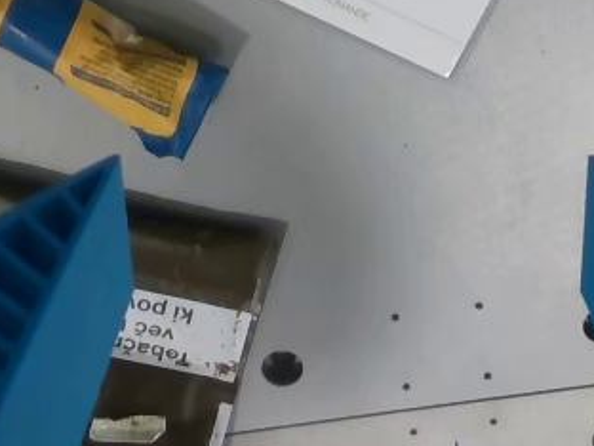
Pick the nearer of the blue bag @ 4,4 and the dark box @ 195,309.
The blue bag, it seems.
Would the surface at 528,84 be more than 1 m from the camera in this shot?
no
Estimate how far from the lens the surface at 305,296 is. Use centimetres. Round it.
49 cm.
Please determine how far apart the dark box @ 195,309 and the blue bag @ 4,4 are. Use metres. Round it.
I get 0.15 m.
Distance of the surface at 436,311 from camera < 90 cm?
yes
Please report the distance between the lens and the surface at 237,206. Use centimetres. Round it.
Roughly 47 cm.
